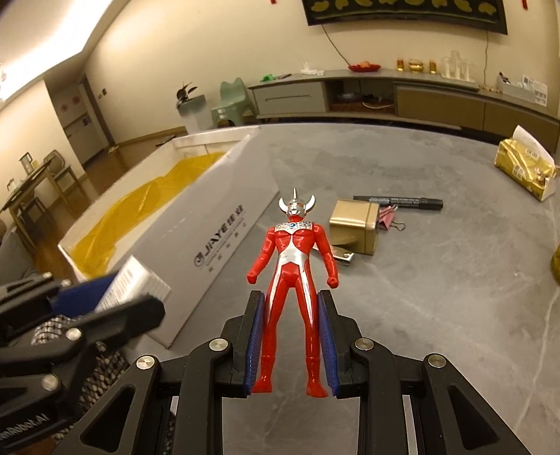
> Of the pink binder clip at [390, 215] and the surface at [348, 173], which is a longer way from the camera?
Options: the pink binder clip at [390, 215] | the surface at [348, 173]
the surface at [348, 173]
> How long would a straight line from the pink binder clip at [390, 215] to the surface at [107, 126] be?
Options: 236 in | 401 in | 138 in
236 in
> Find the distance between the surface at [237, 146] and the camera.
Options: 7 in | 12 in | 4 in | 20 in
12 in
> What's the distance from my viewpoint to the surface at [107, 126]?
Options: 254 in | 624 in | 162 in | 398 in
162 in
> Which object has the greater depth, the surface at [202, 164] or the surface at [441, 307]?
Options: the surface at [441, 307] | the surface at [202, 164]
the surface at [202, 164]
